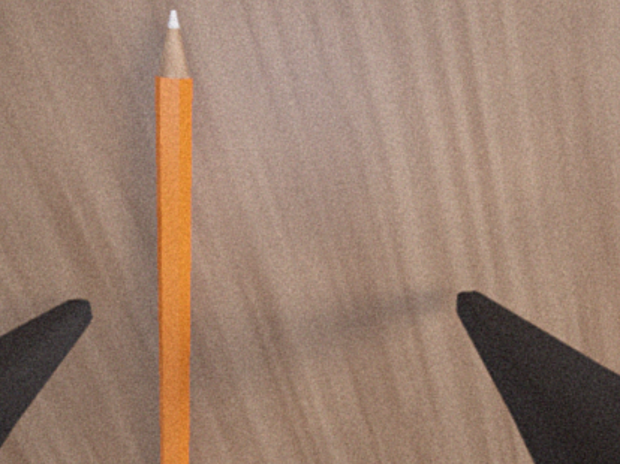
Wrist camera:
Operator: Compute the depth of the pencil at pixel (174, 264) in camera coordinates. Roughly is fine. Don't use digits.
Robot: Eleven centimetres
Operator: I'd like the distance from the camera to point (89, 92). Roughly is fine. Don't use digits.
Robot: Eleven centimetres
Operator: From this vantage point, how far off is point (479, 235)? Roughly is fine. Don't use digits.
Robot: Twelve centimetres
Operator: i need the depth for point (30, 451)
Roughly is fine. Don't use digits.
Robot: Fourteen centimetres
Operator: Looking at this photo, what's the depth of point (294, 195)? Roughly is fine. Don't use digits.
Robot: Eleven centimetres
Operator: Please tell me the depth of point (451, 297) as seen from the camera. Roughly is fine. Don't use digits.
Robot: Twelve centimetres
